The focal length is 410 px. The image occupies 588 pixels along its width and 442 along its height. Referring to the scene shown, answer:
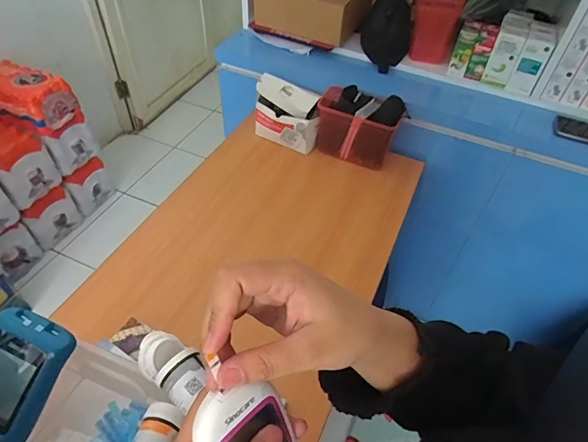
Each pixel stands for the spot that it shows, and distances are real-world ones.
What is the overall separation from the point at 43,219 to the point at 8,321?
1.512m

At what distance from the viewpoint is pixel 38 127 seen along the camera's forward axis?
152.8cm

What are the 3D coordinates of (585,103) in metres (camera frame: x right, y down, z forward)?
(0.728, -0.292, 1.005)

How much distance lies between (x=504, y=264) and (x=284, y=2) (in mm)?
1006

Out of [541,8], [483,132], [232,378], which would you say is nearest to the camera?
[232,378]

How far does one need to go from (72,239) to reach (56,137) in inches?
16.70

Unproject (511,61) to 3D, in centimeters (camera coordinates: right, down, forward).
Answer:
(52.8, -38.6, 98.4)

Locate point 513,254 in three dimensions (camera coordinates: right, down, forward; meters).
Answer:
(0.672, 0.102, 1.241)

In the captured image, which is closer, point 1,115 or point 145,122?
point 1,115

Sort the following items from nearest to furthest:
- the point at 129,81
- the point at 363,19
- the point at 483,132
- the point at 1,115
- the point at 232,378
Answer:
the point at 232,378, the point at 483,132, the point at 363,19, the point at 1,115, the point at 129,81

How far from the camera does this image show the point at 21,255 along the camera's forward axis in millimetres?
1571

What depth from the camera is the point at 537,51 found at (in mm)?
957

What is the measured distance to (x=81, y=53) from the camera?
1.949 metres

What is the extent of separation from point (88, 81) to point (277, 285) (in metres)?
2.154

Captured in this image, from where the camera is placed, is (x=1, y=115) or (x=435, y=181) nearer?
(x=435, y=181)

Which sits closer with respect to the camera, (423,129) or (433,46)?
(423,129)

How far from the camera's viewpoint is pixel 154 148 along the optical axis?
232.1 centimetres

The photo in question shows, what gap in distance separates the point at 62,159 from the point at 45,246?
0.352 m

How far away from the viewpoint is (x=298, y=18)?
1097mm

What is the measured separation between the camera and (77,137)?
5.518ft

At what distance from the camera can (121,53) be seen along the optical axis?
6.865 feet

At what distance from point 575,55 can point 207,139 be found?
5.504 ft

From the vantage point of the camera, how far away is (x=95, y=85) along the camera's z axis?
2.048m
